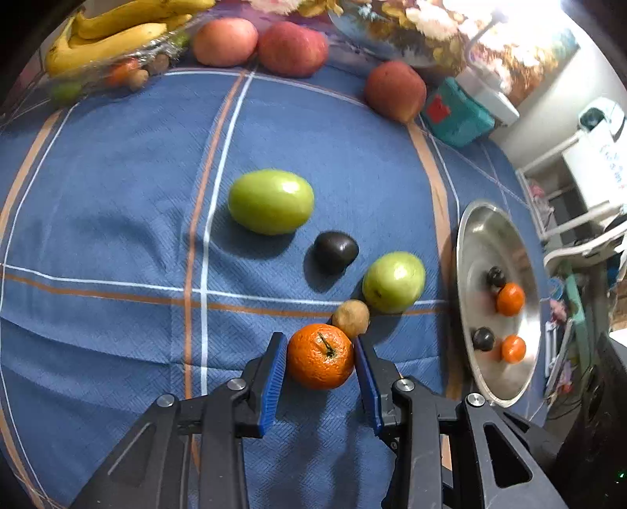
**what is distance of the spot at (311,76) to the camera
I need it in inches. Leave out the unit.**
8.2

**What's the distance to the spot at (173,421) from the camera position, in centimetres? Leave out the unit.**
5.7

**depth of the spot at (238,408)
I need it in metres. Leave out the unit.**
0.070

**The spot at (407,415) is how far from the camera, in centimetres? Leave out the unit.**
6.6

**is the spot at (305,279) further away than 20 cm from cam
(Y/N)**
N

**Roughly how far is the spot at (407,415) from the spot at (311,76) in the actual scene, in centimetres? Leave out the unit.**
31.5

